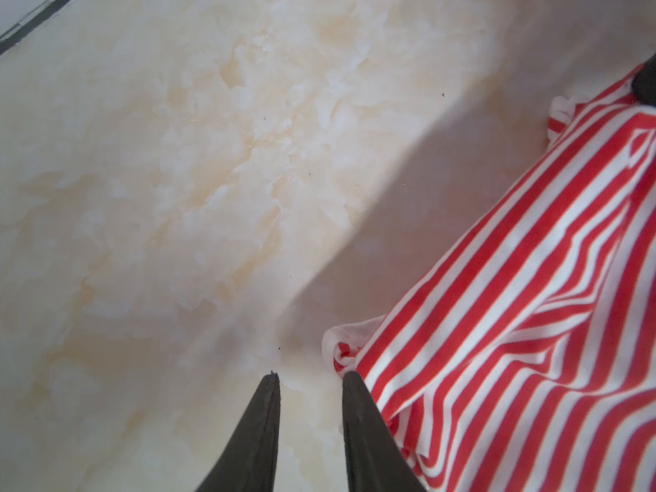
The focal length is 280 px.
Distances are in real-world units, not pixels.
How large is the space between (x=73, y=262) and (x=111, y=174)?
0.174ft

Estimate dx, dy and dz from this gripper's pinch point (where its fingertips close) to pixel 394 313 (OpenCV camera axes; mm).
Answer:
(35, -23, 20)

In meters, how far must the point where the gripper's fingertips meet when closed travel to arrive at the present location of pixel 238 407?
0.070

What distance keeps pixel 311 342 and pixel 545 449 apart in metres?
0.119

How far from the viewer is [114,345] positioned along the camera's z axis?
14.5 centimetres

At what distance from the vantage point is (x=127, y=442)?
0.140 metres

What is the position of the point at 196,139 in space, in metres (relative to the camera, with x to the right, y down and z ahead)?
(-0.080, -0.061, 0.160)

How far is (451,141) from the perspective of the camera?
166 mm

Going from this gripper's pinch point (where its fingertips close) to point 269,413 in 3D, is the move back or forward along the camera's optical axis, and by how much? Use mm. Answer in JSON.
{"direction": "back", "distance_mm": 21}

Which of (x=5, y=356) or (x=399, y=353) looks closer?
(x=399, y=353)

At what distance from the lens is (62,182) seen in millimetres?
154

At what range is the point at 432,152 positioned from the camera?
6.47 inches

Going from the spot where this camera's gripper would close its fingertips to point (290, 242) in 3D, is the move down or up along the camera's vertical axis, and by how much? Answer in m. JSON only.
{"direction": "up", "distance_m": 0.051}

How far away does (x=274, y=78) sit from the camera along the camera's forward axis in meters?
0.166

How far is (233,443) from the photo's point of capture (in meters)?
0.064

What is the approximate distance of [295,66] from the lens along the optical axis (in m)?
0.167

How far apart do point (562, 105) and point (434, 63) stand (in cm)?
7.6

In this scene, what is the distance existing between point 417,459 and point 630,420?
10.3 centimetres

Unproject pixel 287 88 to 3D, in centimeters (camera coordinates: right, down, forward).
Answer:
(-2.5, -9.1, 16.6)

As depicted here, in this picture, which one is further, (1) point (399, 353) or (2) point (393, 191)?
(2) point (393, 191)

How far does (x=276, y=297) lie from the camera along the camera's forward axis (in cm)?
15.1

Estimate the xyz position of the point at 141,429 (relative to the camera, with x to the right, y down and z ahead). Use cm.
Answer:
(-10.0, 9.2, 14.1)

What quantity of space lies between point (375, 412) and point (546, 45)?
21.9 centimetres

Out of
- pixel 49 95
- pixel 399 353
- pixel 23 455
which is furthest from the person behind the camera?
pixel 49 95

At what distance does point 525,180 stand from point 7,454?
288 millimetres

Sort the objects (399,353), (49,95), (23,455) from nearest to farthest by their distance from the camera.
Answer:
(399,353), (23,455), (49,95)

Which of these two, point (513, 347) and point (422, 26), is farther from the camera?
point (422, 26)
